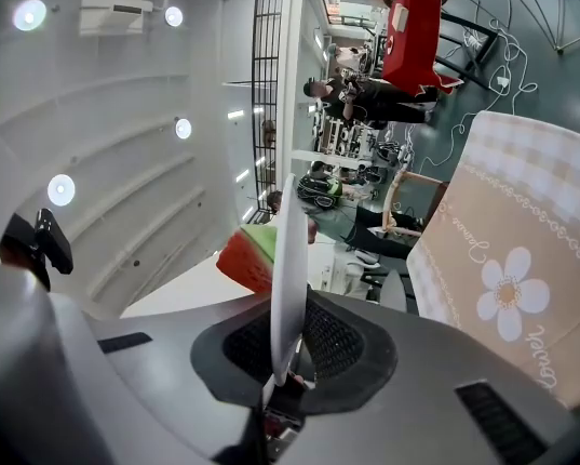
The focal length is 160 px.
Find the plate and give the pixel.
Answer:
(287, 209)

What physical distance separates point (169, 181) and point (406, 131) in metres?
6.640

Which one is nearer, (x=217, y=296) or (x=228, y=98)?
(x=217, y=296)

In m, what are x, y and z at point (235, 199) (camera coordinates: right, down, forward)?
(-2.465, -1.461, 7.168)

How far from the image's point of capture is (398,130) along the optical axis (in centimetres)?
226.0

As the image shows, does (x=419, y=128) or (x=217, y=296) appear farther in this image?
(x=217, y=296)

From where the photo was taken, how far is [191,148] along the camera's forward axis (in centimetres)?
507.1

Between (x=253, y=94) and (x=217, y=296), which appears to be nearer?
(x=217, y=296)

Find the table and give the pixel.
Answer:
(525, 253)

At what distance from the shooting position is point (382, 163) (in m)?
2.701

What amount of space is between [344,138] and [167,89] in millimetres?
5470

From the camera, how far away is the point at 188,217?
590.2 cm

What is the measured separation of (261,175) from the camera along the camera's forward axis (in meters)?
5.715

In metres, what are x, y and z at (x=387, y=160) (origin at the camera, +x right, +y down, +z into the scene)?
(1.609, -1.160, 2.278)

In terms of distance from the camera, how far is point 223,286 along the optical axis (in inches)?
102.26

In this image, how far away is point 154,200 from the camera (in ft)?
14.935

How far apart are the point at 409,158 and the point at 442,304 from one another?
2.151m

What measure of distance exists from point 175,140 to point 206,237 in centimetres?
422.2

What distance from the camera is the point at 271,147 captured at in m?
4.754

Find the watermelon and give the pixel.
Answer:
(244, 260)
